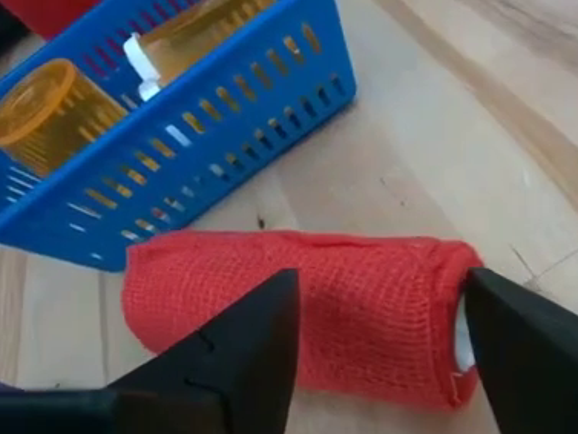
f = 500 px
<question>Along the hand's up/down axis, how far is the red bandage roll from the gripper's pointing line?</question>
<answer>0.1 centimetres up</answer>
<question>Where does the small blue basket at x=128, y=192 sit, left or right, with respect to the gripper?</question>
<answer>left</answer>
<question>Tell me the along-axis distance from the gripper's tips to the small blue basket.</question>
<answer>approx. 7.0 centimetres</answer>
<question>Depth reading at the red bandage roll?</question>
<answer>approx. 11.1 centimetres</answer>
